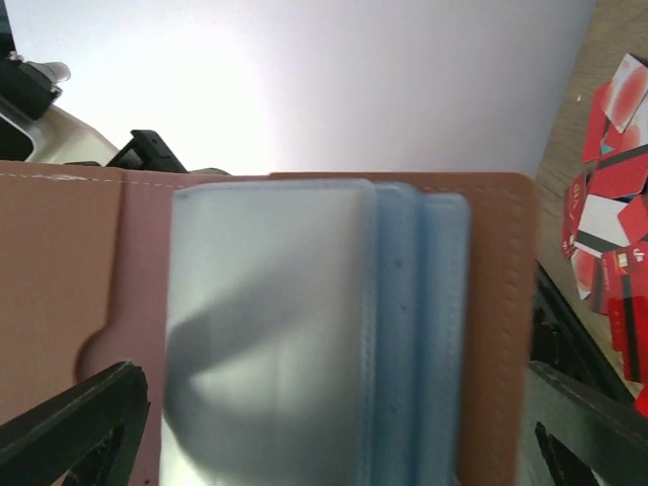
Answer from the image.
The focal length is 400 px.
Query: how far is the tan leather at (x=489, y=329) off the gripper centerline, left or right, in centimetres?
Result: Close to 3.6cm right.
